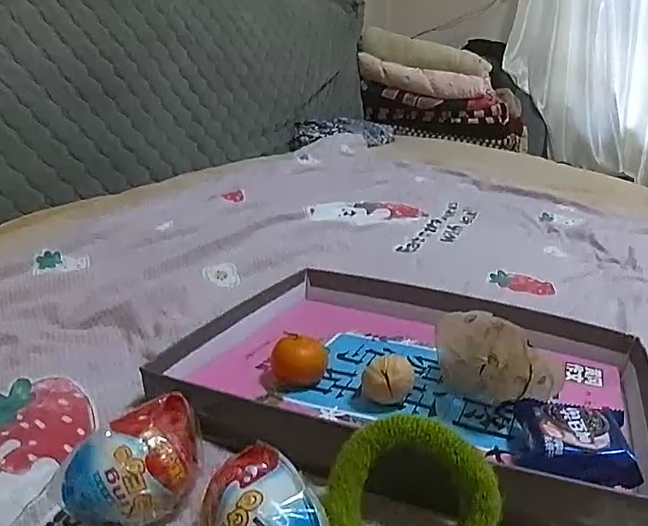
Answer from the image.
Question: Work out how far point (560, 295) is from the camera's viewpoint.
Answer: The depth is 53.6cm.

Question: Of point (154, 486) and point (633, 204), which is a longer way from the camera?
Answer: Point (633, 204) lies farther out.

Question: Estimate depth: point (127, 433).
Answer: 22.4cm.

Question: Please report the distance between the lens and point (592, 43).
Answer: Roughly 239.3cm.

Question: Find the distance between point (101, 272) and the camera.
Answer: 54.1cm.

